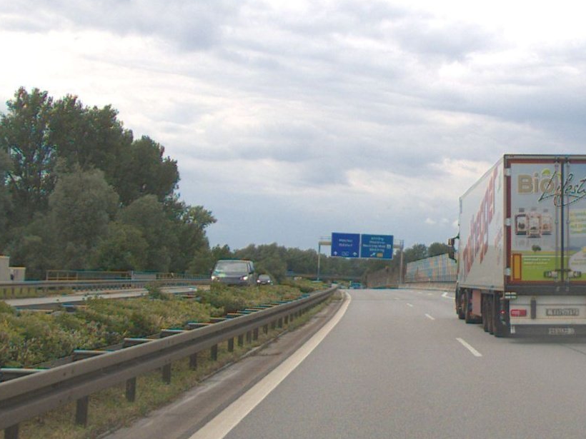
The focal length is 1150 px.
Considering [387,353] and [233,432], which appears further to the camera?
[387,353]

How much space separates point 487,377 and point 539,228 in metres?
8.03

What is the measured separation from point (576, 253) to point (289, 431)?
14.2 meters

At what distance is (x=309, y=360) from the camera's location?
20110 millimetres

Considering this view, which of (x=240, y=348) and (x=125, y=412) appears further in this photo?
(x=240, y=348)

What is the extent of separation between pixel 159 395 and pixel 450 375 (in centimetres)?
537

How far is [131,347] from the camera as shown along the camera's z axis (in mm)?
12928

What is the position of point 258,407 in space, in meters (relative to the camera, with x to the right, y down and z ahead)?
(-0.39, 2.04, 13.23)

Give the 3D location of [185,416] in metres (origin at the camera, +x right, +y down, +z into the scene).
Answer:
(-1.16, 2.04, 12.65)

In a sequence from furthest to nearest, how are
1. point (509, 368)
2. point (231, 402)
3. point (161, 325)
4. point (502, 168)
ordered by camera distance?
point (502, 168), point (509, 368), point (161, 325), point (231, 402)

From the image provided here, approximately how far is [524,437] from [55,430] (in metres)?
4.21

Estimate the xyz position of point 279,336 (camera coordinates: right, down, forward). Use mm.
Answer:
(-318, 2635, 27268)

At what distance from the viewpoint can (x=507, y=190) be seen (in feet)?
79.6

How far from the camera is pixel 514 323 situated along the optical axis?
86.3 ft

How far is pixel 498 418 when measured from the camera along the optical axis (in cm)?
1188

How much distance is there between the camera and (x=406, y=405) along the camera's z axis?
13.2 metres

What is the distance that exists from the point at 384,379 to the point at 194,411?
440 cm

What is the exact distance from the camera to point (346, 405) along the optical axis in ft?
43.3

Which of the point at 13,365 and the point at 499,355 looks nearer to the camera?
the point at 13,365

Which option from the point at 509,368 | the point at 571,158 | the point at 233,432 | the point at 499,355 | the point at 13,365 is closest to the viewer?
the point at 13,365

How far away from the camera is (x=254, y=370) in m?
18.4

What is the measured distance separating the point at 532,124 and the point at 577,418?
12812mm

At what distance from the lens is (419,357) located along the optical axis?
67.7 feet
